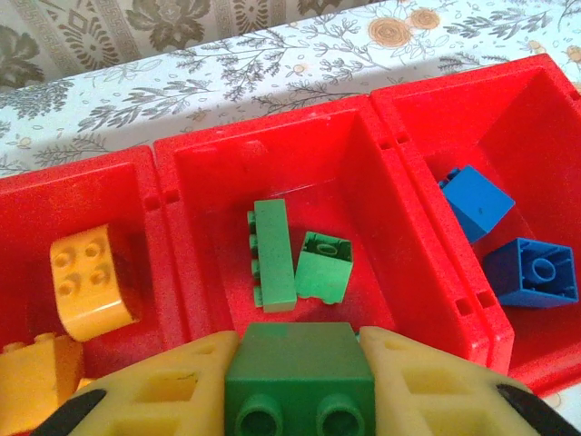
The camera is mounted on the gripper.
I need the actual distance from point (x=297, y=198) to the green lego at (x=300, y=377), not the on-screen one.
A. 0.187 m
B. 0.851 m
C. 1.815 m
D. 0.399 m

A

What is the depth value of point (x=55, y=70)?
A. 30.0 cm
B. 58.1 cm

A

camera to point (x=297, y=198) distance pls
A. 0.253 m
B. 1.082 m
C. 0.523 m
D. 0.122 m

A

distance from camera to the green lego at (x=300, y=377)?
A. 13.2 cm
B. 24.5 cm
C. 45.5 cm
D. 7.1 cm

D

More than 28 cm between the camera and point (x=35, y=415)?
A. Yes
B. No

B

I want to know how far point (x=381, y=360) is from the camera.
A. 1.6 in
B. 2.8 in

B

